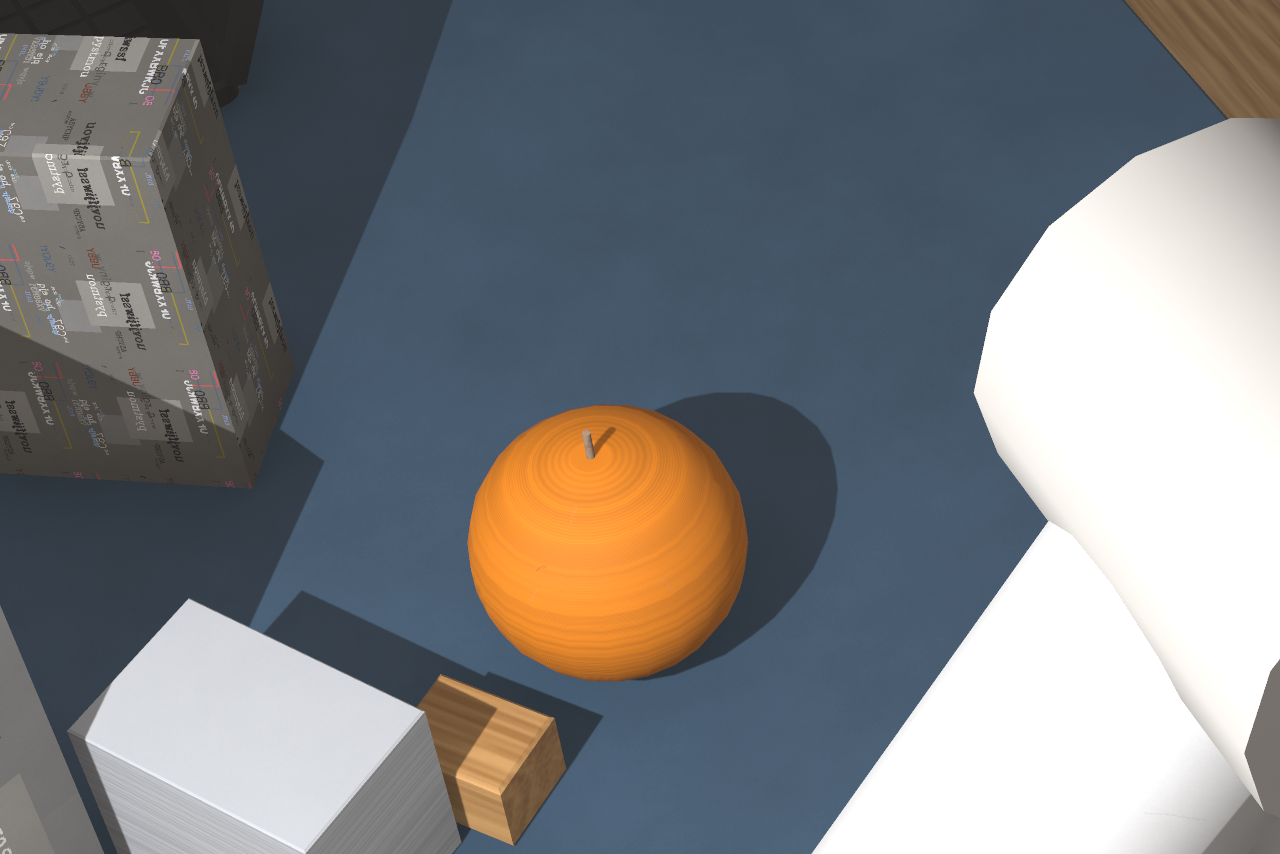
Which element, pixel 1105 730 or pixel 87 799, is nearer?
pixel 1105 730

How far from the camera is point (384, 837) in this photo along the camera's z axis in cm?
90.7

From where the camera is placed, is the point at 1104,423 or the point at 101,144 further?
the point at 101,144

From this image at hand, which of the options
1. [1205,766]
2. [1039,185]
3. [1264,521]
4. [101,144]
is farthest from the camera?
[1039,185]

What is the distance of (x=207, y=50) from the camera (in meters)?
1.187

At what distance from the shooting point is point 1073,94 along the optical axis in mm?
1133

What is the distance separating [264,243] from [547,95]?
118 millimetres

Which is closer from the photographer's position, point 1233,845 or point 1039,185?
point 1233,845

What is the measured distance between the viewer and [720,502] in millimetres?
947

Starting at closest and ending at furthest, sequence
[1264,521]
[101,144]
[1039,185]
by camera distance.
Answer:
1. [1264,521]
2. [101,144]
3. [1039,185]

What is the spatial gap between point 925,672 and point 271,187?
12.78 inches

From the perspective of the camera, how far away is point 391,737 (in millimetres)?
895

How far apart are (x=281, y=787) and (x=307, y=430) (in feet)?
0.673

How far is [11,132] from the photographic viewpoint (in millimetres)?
962

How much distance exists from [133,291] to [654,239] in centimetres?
20.0

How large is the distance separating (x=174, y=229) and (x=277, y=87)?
228mm

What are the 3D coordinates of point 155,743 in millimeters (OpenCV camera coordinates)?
(-135, 88, 904)

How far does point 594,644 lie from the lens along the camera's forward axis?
0.938 metres

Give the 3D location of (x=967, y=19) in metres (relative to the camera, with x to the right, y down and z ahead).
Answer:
(0.118, -0.147, 1.167)

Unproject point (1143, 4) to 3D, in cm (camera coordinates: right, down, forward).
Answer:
(39.0, -32.7, 250.8)

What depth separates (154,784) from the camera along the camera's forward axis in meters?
0.901

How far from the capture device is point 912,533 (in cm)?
100.6

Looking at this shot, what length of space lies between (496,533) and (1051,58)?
1.054 feet
